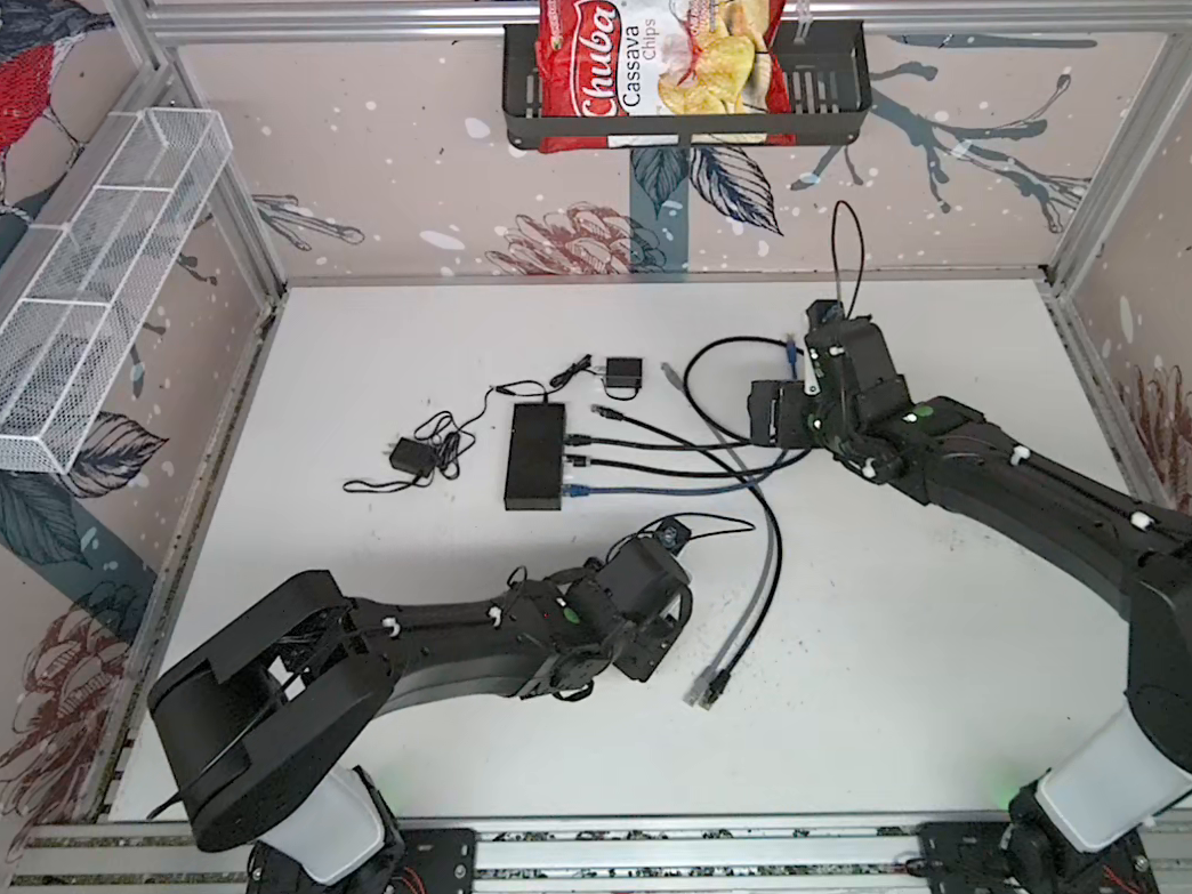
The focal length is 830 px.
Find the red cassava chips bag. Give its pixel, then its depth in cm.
(601, 48), 90.7 cm
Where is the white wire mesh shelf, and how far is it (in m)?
(86, 288), 0.808 m
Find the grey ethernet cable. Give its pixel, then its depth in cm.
(694, 682), 85.7 cm
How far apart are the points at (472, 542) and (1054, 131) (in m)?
0.928
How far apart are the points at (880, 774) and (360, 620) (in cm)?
58.7
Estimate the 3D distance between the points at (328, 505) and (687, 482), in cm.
43.9
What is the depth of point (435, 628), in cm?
52.8
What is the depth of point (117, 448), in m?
0.927
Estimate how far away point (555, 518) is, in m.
0.991
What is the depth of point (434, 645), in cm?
51.7
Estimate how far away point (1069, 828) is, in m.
0.626
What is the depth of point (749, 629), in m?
0.891
